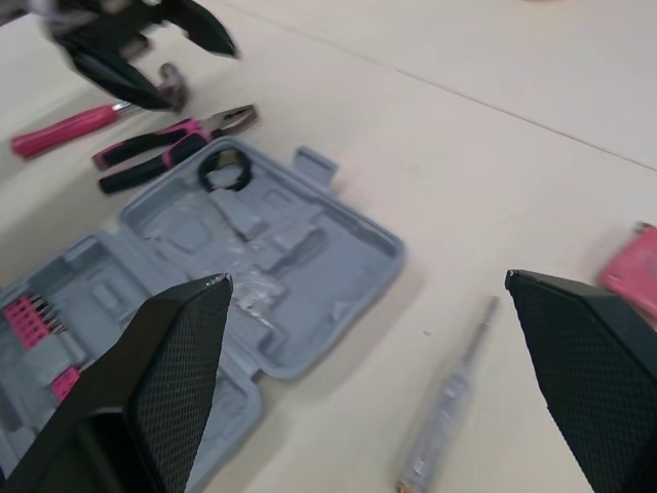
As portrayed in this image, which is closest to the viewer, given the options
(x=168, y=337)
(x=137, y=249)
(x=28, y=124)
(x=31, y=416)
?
(x=168, y=337)

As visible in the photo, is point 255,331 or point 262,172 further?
point 262,172

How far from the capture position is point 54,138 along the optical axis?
15.80 inches

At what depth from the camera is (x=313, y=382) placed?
239 millimetres

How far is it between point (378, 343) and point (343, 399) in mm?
40

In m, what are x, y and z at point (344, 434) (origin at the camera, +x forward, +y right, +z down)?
(0.222, 0.009, 0.104)

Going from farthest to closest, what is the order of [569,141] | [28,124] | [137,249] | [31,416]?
[28,124] > [569,141] > [137,249] > [31,416]

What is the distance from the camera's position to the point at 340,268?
0.274 metres

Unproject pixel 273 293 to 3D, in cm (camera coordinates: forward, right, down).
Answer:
(26.6, -3.6, 3.0)

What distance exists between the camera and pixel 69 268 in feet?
0.966

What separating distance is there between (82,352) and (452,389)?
0.227m

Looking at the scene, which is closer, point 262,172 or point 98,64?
point 98,64

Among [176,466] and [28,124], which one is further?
[28,124]

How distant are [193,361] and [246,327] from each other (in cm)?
18.0

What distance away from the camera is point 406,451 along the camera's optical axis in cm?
21.5

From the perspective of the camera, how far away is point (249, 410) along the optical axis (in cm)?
21.5

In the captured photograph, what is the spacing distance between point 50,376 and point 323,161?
224 mm

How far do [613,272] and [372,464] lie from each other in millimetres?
189

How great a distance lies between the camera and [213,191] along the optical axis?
324 mm

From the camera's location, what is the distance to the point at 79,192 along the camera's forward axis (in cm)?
36.4

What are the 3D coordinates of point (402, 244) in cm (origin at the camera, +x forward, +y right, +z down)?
(27.1, 5.0, -0.2)

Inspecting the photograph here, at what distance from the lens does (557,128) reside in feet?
1.169

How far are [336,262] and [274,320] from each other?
58 millimetres
